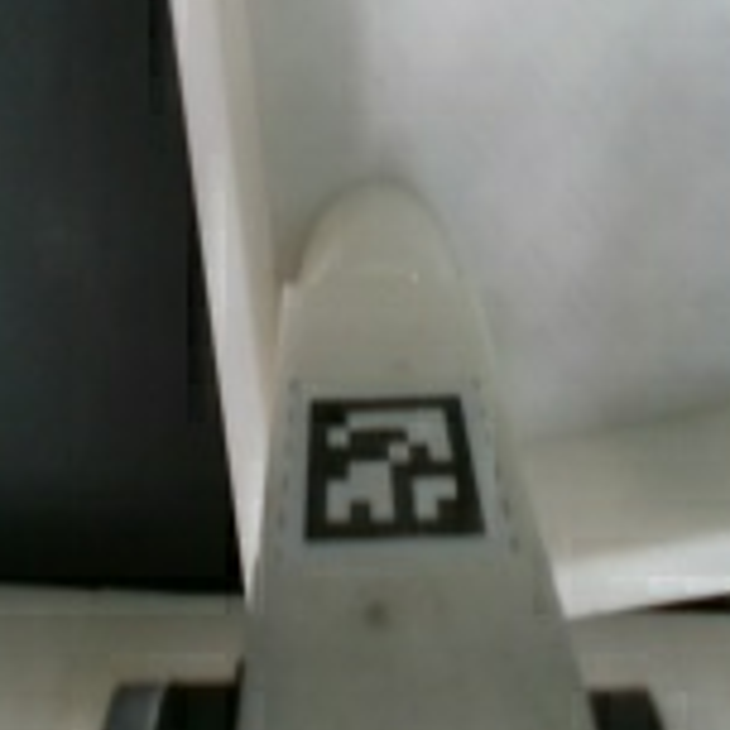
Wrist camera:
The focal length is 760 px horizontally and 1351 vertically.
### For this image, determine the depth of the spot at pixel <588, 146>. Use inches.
5.7 inches

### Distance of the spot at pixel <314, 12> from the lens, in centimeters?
13.9 centimeters

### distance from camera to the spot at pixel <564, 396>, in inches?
6.2 inches

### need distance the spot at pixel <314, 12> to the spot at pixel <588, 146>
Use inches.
2.1 inches

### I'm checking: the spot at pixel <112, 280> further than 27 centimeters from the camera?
No

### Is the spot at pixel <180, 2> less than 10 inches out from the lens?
Yes

